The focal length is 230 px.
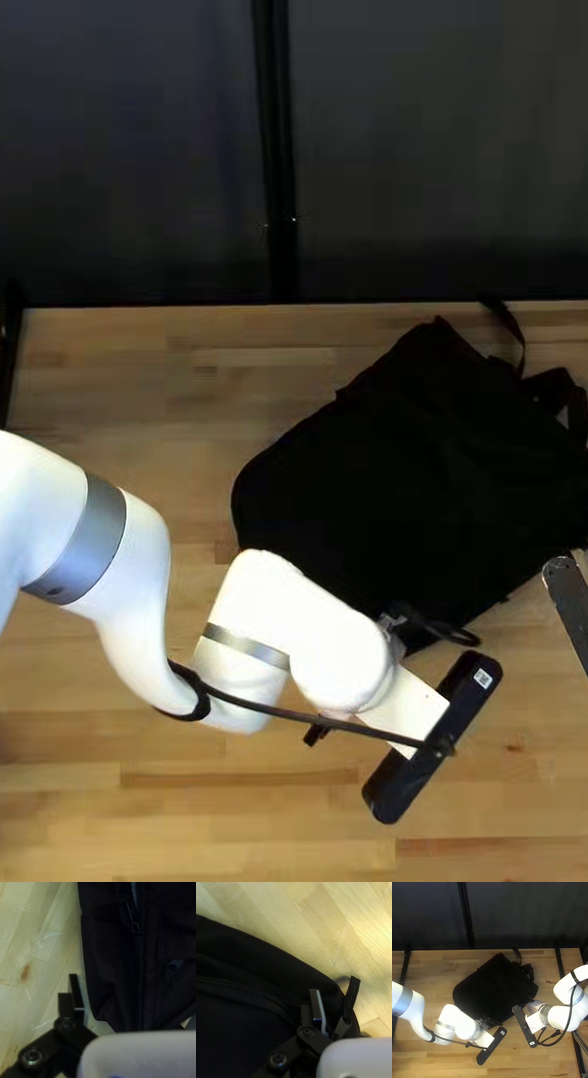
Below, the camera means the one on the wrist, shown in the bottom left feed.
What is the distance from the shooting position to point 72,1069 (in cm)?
11.3

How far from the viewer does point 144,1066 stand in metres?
0.079

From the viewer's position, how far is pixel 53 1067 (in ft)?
0.347

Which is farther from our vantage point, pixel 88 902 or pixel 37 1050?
pixel 88 902

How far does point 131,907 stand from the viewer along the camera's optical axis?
0.796 ft

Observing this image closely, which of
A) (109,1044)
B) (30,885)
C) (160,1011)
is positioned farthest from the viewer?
(160,1011)

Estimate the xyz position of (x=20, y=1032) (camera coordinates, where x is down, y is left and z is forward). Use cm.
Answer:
(7.1, 10.4, 29.0)

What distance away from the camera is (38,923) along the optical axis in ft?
0.819

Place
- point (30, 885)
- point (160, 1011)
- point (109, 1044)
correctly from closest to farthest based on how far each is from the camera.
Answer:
point (109, 1044)
point (30, 885)
point (160, 1011)

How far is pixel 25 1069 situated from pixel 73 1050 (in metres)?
0.024

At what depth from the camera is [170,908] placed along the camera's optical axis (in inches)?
9.15

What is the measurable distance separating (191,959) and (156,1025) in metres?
0.091

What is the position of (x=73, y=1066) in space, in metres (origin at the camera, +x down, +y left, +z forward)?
(0.044, 0.012, 0.114)

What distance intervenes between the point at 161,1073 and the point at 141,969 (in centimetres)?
18.5

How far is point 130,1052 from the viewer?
0.281 feet

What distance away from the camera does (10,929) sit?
23.0 centimetres

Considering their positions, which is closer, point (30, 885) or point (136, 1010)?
point (30, 885)

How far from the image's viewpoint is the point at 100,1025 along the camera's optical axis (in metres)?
0.393

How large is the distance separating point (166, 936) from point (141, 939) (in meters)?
0.023

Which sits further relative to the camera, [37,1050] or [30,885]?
[30,885]

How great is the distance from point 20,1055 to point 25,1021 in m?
0.201

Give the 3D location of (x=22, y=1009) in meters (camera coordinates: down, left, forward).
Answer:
(0.039, 0.097, 0.278)
